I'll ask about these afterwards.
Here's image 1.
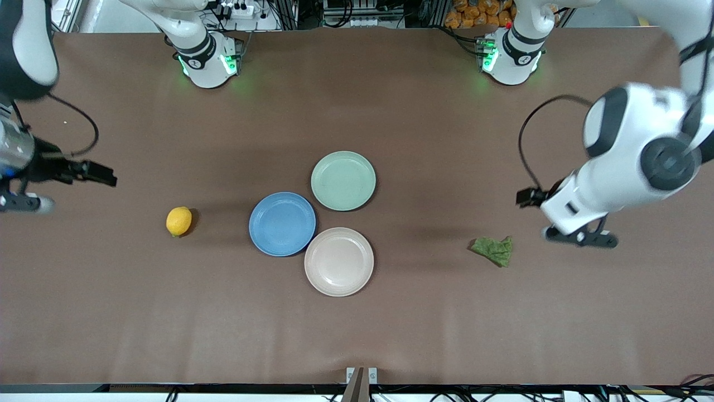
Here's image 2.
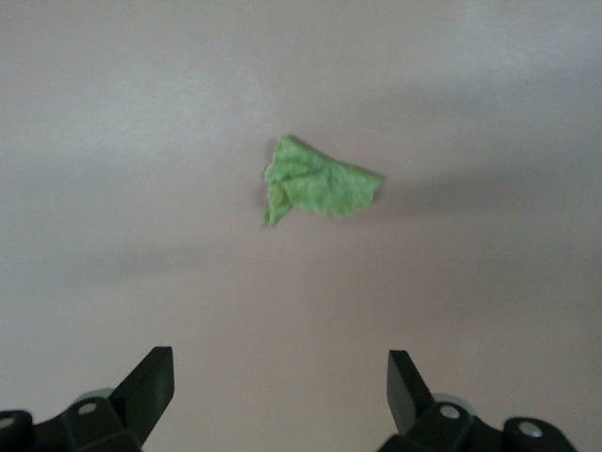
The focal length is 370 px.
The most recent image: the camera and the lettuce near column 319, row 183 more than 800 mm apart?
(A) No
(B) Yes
A
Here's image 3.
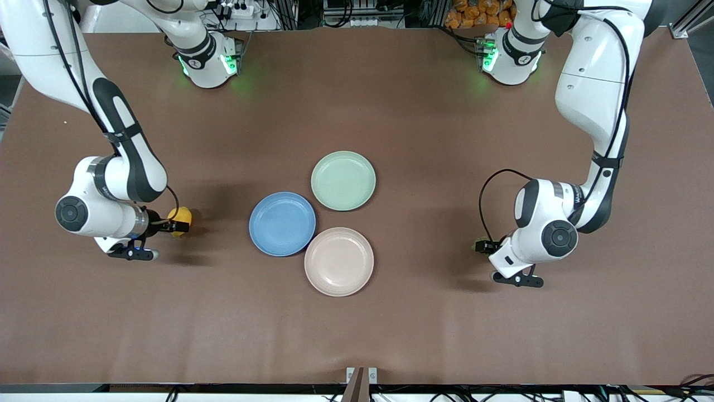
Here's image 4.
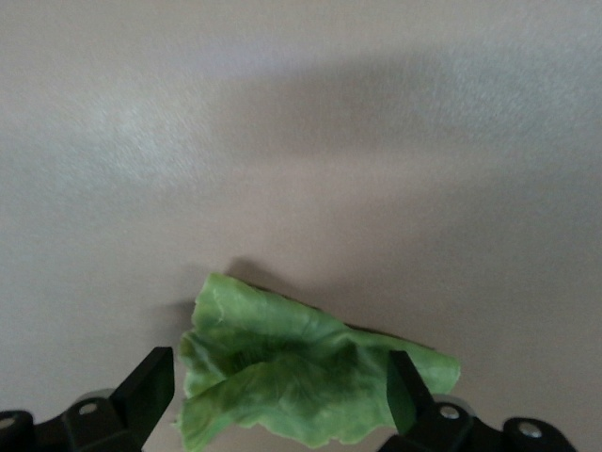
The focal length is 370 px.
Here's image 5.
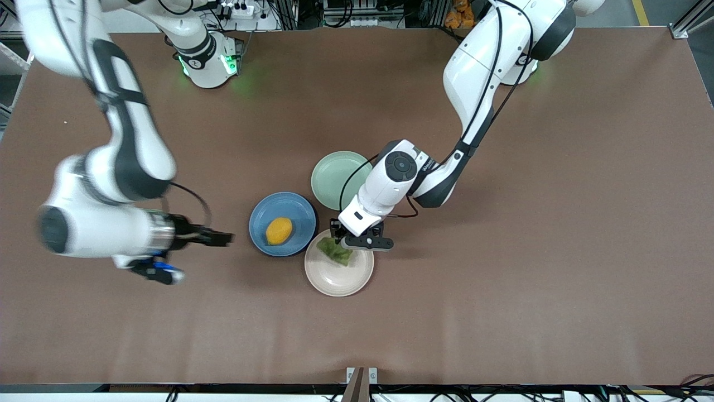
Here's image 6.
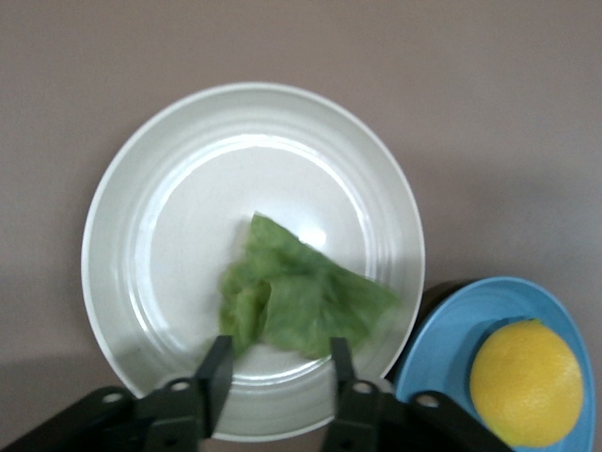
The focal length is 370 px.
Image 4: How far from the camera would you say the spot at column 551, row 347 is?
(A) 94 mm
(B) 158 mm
B
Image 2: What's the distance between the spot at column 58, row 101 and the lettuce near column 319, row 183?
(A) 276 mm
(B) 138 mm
A
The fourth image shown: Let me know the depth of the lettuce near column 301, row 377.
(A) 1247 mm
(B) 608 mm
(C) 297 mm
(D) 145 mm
D
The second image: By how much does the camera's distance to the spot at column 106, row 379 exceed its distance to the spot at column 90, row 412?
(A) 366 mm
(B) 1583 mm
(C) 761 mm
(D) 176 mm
A
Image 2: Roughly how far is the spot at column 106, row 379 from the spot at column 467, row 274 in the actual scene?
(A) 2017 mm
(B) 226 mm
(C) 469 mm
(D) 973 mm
C
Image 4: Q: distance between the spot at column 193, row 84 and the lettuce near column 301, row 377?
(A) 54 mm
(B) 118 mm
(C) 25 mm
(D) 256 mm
B
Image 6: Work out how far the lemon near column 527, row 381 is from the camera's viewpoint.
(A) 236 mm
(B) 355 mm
A
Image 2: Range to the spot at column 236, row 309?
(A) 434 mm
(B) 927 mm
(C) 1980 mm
A
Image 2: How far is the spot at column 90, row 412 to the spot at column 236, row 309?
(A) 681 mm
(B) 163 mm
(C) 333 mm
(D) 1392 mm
C
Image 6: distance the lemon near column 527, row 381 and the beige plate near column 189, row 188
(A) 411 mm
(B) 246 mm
B
